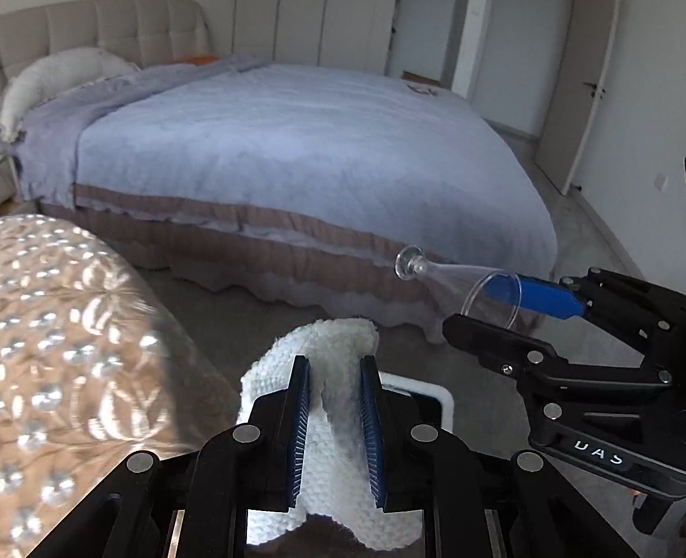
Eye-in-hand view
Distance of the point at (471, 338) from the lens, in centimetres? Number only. 14.4
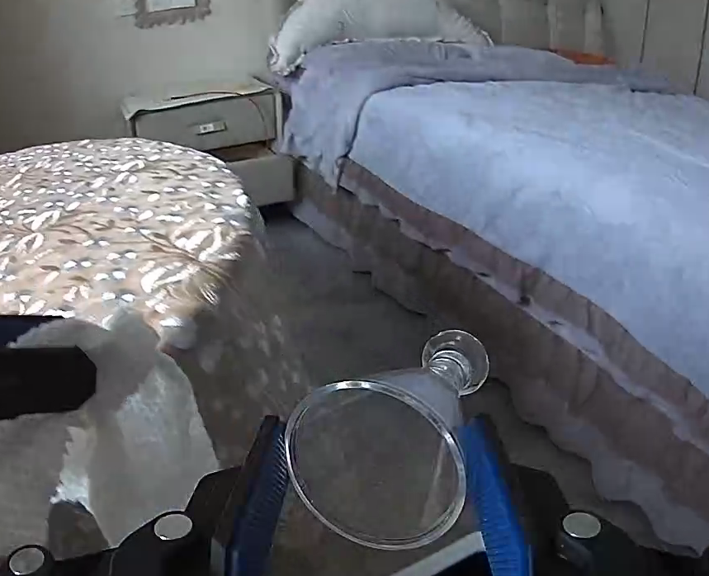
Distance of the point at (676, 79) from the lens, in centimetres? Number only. 259.8
